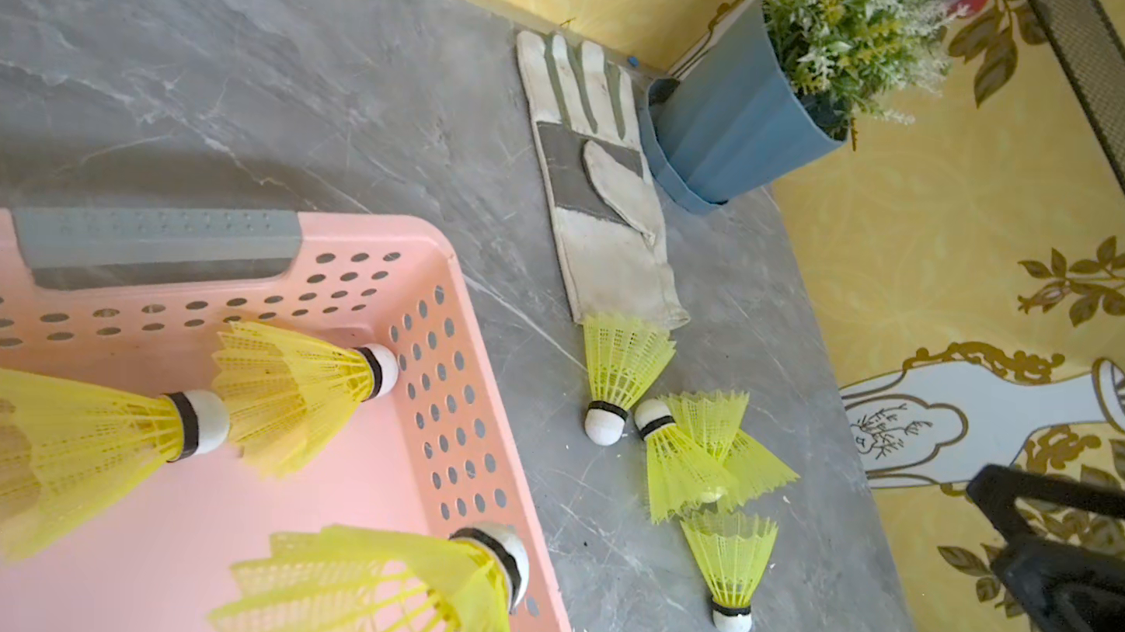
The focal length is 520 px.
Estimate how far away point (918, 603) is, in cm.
60.7
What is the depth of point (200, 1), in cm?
28.3
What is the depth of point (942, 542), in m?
0.587
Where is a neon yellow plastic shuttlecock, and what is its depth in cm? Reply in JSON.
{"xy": [294, 385], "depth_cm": 21.1}
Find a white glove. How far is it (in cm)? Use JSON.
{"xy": [583, 119], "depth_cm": 44.5}
